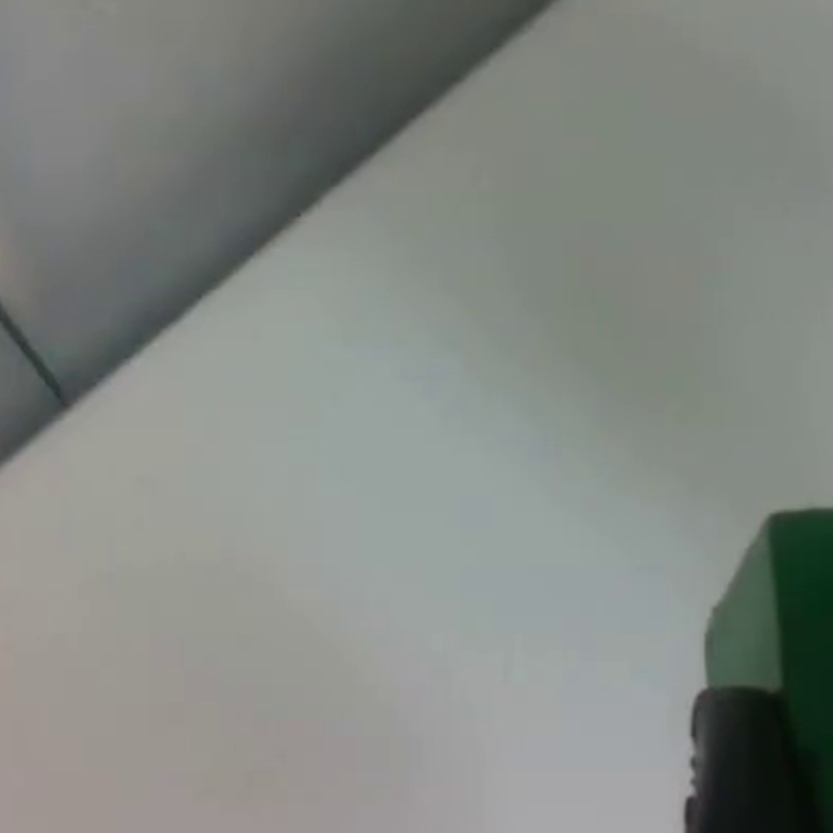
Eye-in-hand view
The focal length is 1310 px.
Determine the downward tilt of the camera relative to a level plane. 67°.
